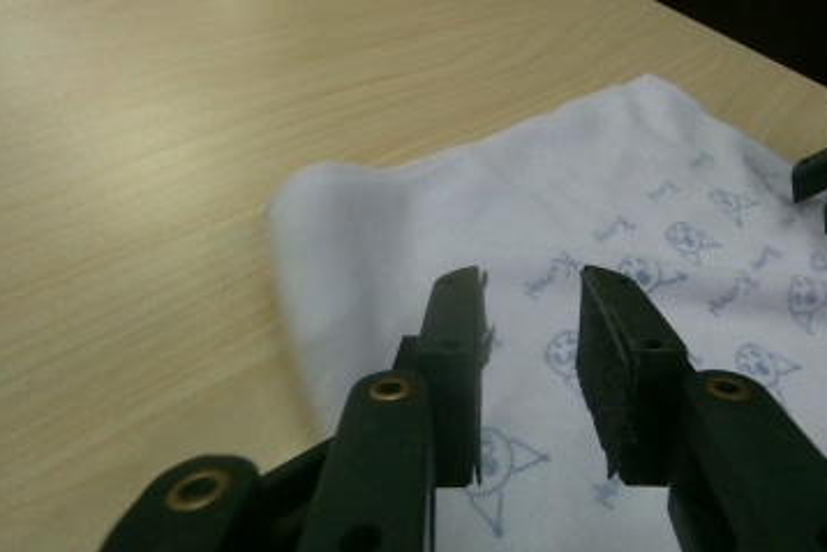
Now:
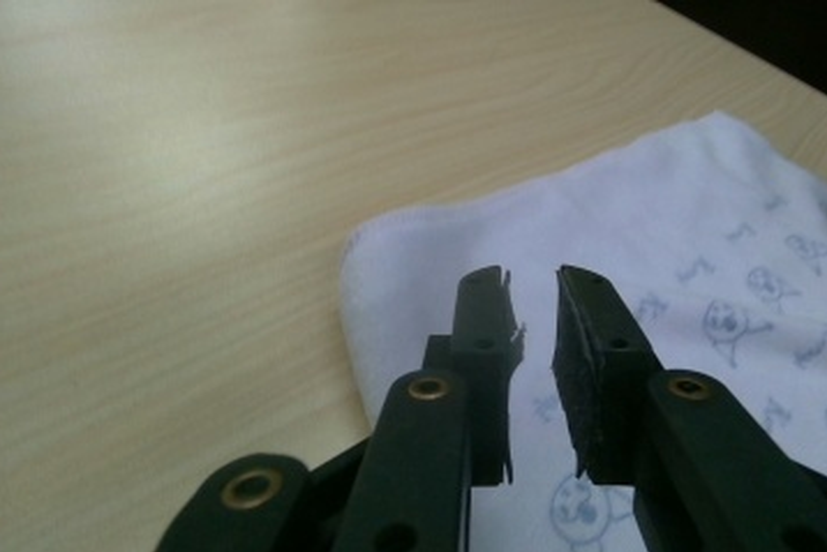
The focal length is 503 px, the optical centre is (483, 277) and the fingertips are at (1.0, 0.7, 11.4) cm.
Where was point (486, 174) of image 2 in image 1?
[405, 145]
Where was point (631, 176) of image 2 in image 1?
[554, 141]
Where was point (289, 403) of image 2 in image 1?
[219, 366]
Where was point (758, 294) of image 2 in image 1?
[677, 248]
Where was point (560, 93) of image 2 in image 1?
[486, 64]
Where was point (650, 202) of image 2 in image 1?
[571, 165]
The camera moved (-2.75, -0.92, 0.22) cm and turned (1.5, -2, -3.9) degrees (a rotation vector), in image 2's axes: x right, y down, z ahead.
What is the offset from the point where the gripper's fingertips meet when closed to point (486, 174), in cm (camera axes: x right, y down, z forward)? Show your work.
Match in image 1: (405, 145)
Lens distortion: small
Without the rotation = (405, 145) rotated by (-1.5, 2, 3.9) degrees = (432, 155)
Disparity in x = 432 - 486 = -54 px
Pixels from centre = 432 - 483 = -51 px
Depth = (focal length × move right - pixels from centre × move ahead) / disparity = (503 × (-2.75) - (-51) × 0.22) / (-54) = (-1383.25 - (-11.22)) / (-54) = -1372.03 / (-54) = 25.4 cm
Right of the camera = (x - centre x) × depth / focal length = (486 - 483) × 25.4 / 503 = 0.2 cm
Down from the camera = (y - centre y) × depth / focal length = (174 - 277) × 25.4 / 503 = -5.2 cm
From the fingertips = (right, down, depth) - fingertips = (0.2, -5.2, 25.4) - (1.0, 0.7, 11.4) = (-0.8, -5.9, 14.0) cm
Between the fingers? no
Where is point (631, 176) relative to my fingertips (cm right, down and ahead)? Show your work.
Match in image 1: (554, 141)
Lens distortion: small
Without the rotation = (554, 141) rotated by (-1.5, 2, 3.9) degrees = (580, 160)
Disparity in x = 580 - 631 = -51 px
Pixels from centre = 580 - 483 = 97 px
Depth = (focal length × move right - pixels from centre × move ahead) / disparity = (503 × (-2.75) - 97 × 0.22) / (-51) = (-1383.25 - 21.34) / (-51) = -1404.59 / (-51) = 27.5 cm
Right of the camera = (x - centre x) × depth / focal length = (631 - 483) × 27.5 / 503 = 8.1 cm
Down from the camera = (y - centre y) × depth / focal length = (176 - 277) × 27.5 / 503 = -5.5 cm
From the fingertips = (right, down, depth) - fingertips = (8.1, -5.5, 27.5) - (1.0, 0.7, 11.4) = (7.1, -6.2, 16.1) cm
Between the fingers? no
